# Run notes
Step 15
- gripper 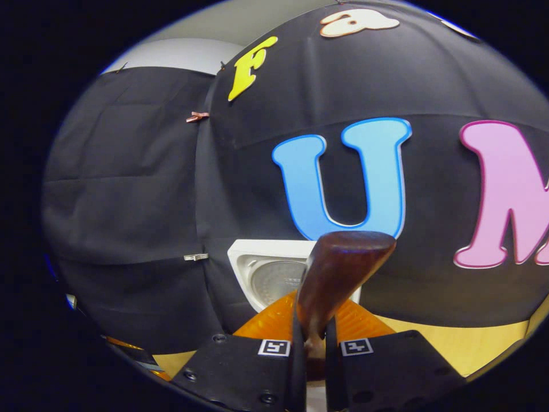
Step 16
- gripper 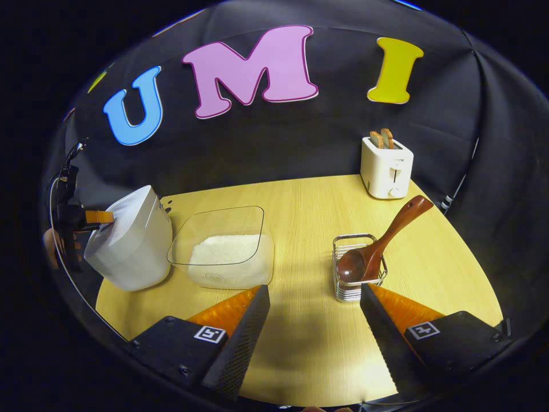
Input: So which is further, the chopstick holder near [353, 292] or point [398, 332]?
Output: The chopstick holder near [353, 292].
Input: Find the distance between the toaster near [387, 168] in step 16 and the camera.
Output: 399 millimeters.
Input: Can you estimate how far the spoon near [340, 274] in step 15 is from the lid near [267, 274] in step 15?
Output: 272 millimeters.
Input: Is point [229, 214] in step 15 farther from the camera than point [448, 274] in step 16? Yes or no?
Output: Yes.
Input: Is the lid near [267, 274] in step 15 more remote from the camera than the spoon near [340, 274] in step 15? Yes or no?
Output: Yes.
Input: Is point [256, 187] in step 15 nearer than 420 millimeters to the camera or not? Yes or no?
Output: No.
